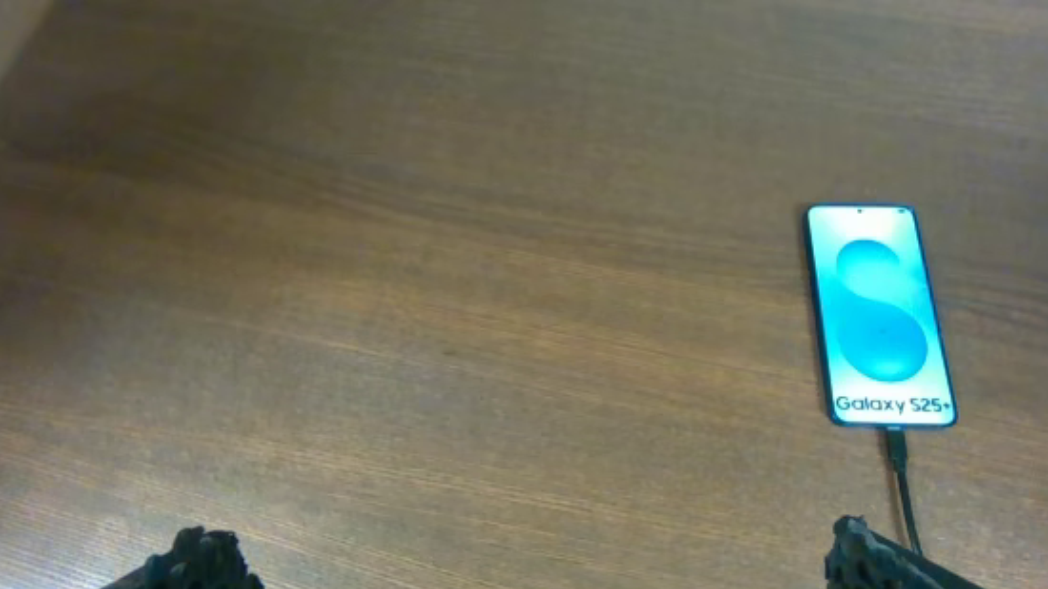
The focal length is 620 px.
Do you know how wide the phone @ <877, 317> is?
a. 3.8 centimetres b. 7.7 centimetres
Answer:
b
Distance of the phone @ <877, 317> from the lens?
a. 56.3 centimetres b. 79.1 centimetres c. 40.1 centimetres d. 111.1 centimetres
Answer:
c
